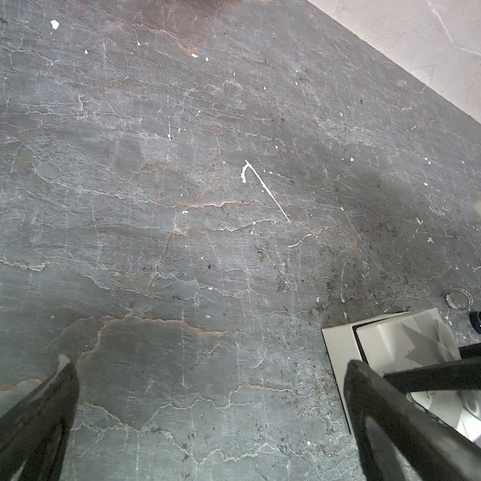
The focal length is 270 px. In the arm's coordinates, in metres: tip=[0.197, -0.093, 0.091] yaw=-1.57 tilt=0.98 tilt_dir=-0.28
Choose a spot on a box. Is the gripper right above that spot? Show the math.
Box: at (391, 338)
Going straight down, the gripper lands at: (161, 377)
Gap right in the picture: about 0.140 m
Gap up in the picture: about 0.021 m
Picture right, in the arm's axes = (cos(yaw), sin(yaw)) = (cos(-1.57), sin(-1.57)) = (0.001, -1.000)
Picture up, in the arm's axes = (-sin(yaw), cos(yaw)) = (1.000, 0.001)
Move = gap right * picture right + gap up * picture up = 0.140 * (0.001, -1.000) + 0.021 * (1.000, 0.001) = (0.021, -0.140) m
Goal = tip + move = (0.197, -0.093) + (0.021, -0.140) = (0.218, -0.233) m
Length of the move = sqrt(0.021^2 + (-0.140)^2) = 0.142 m
Lined up (within 0.02 m)? 0.142 >= 0.02, so no
